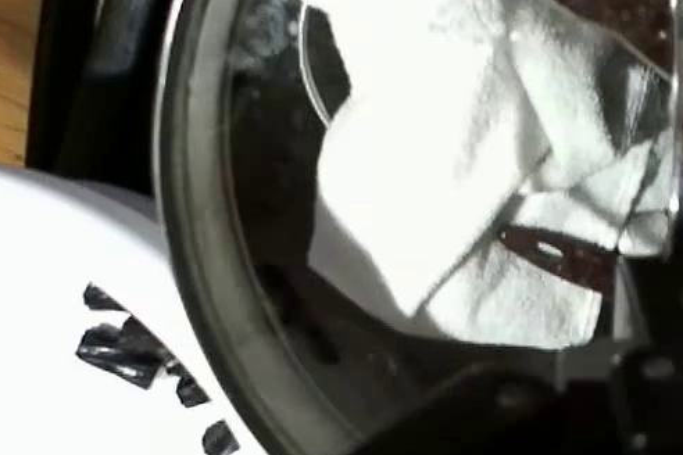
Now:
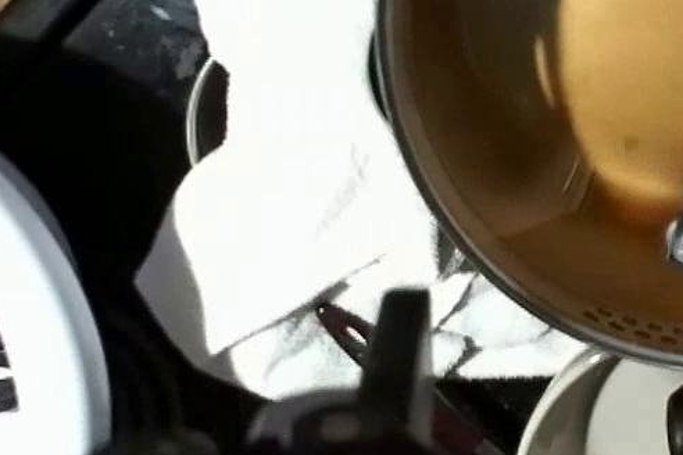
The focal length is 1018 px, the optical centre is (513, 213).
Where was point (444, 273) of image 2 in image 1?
[621, 151]
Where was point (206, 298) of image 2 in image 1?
[380, 263]
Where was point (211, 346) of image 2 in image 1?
[405, 307]
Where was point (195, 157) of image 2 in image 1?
[325, 115]
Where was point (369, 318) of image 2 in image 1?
[557, 228]
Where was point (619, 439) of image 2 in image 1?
out of view
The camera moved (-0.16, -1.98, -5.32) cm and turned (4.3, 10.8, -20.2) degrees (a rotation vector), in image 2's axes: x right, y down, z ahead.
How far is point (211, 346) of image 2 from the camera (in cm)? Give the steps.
In image 1: (405, 307)
Lens distortion: small
Without the rotation = (405, 307) rotated by (-4.3, -10.8, 20.2) degrees = (165, 309)
Shift in x = 165 - 211 = -46 px
Pixels from centre = 165 - 513 = -348 px
Depth = (focal length * move right - pixels from centre * move ahead) / shift = (1018 * (-0.16) - (-348) * (-5.32)) / (-46) = (-162.88 - 1851.36) / (-46) = -2014.24 / (-46) = 43.8 cm
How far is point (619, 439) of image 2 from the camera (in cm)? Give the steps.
In image 1: out of view, so can't triangulate
Depth by eye ≈ 50.1 cm
